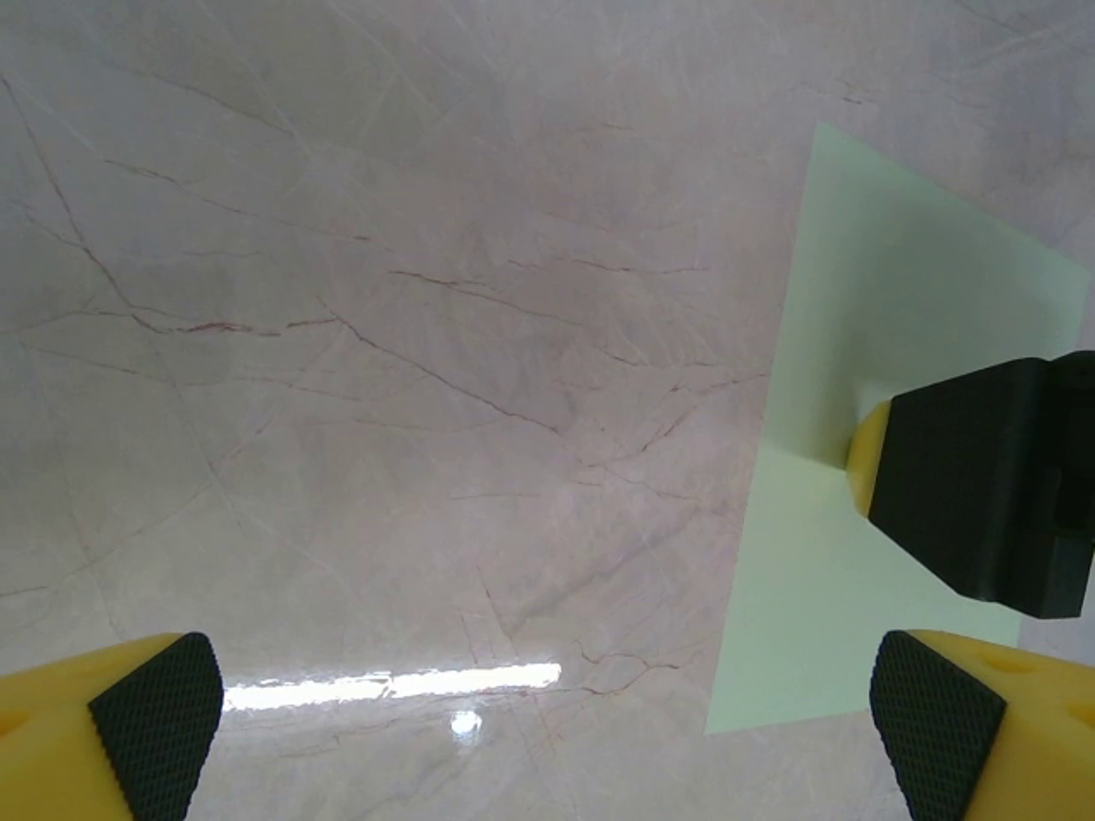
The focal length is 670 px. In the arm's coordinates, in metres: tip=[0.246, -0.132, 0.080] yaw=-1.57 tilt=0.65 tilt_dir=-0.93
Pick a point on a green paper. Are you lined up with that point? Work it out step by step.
Green paper: at (914, 289)
Where the gripper would land, going straight down: (387, 550)
Error right in the image: about 0.188 m
Error up in the image: about 0.065 m
Image right, in the arm's axes = (cos(yaw), sin(yaw)) = (cos(-1.57), sin(-1.57)) = (0.001, -1.000)
Image up, in the arm's axes = (-sin(yaw), cos(yaw)) = (1.000, 0.001)
Move = error right * image right + error up * image up = 0.188 * (0.001, -1.000) + 0.065 * (1.000, 0.001) = (0.065, -0.188) m
New position = tip + move = (0.246, -0.132) + (0.065, -0.188) = (0.311, -0.320) m
Distance to move = sqrt(0.065^2 + (-0.188)^2) = 0.199 m
Lined up (within 0.02 m)? 0.199 >= 0.02, so no
